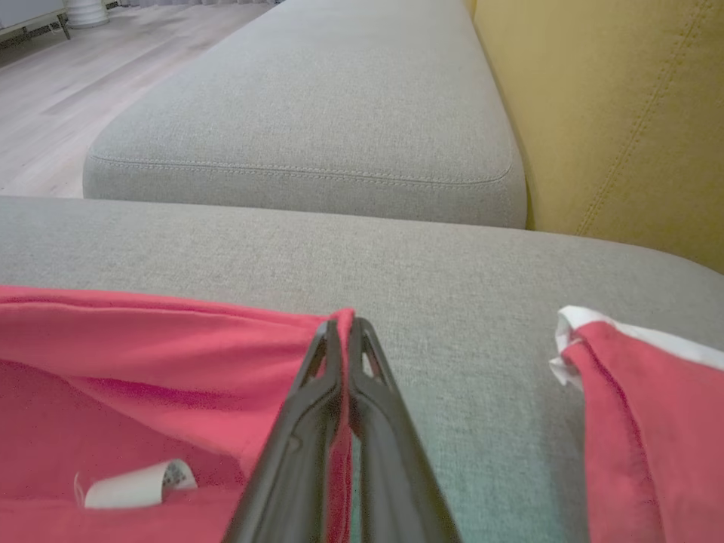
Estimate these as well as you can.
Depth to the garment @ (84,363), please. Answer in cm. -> 12.8 centimetres, roughly.
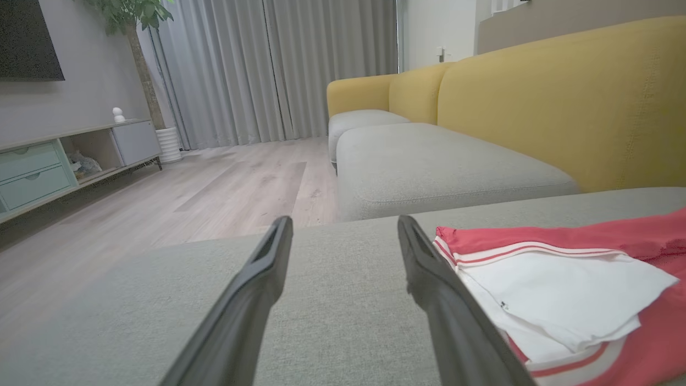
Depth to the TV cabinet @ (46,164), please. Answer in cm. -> 151.0 centimetres, roughly.
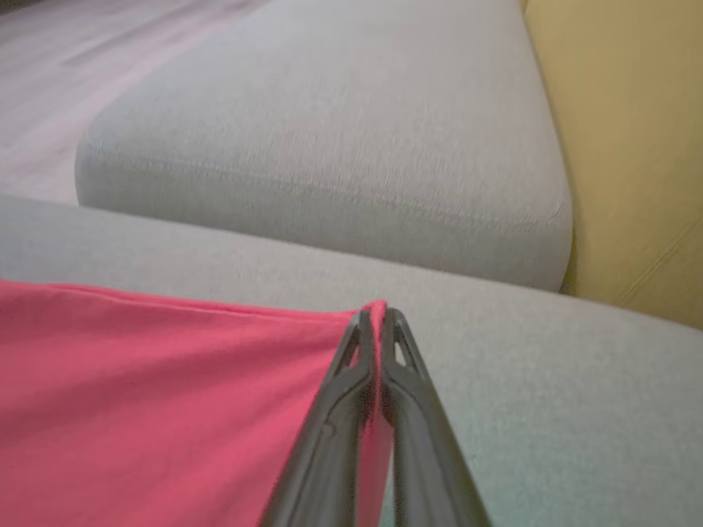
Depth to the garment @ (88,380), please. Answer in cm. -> 15.3 centimetres, roughly.
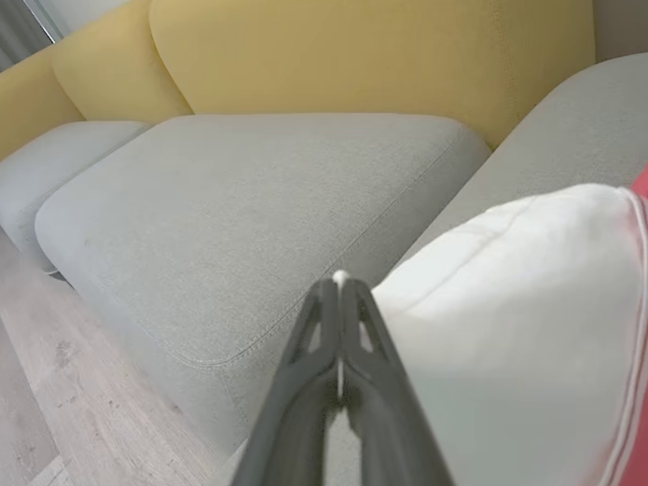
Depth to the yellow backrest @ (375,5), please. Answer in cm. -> 73.1 centimetres, roughly.
